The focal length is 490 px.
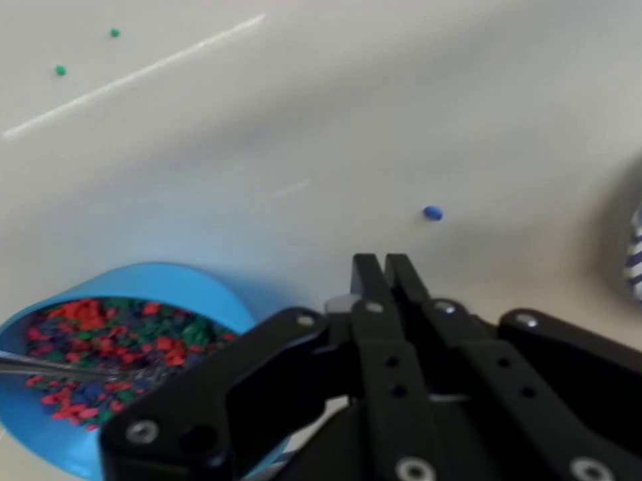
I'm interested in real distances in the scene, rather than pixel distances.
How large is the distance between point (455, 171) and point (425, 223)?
0.035m

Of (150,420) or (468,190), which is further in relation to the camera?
(468,190)

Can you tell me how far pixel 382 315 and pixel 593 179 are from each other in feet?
0.674

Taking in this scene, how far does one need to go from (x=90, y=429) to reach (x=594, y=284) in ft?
1.109

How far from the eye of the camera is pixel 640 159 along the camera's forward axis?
10.60 inches

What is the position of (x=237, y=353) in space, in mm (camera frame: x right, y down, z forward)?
(-18, 24, 105)

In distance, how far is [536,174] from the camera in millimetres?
272

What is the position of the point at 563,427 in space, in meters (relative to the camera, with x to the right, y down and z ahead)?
(0.038, 0.029, 0.080)

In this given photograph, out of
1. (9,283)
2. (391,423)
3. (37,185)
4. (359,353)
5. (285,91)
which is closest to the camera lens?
(391,423)

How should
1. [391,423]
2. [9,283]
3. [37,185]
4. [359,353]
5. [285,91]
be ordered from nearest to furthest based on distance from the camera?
[391,423]
[359,353]
[285,91]
[37,185]
[9,283]

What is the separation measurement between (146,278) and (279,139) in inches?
4.01

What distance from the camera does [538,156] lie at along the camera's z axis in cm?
26.7

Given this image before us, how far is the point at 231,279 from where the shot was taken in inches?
12.07

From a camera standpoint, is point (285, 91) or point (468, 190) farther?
point (468, 190)

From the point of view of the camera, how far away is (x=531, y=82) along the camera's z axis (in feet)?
0.802

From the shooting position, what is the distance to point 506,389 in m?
0.091

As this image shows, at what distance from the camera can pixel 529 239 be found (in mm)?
296

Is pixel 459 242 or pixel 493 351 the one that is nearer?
pixel 493 351

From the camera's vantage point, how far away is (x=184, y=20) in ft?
0.729

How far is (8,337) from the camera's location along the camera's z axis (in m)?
0.250

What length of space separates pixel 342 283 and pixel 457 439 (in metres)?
0.224

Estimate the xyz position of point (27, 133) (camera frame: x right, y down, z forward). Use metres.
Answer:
(-0.154, -0.056, 0.248)

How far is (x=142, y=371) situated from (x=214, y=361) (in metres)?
0.218
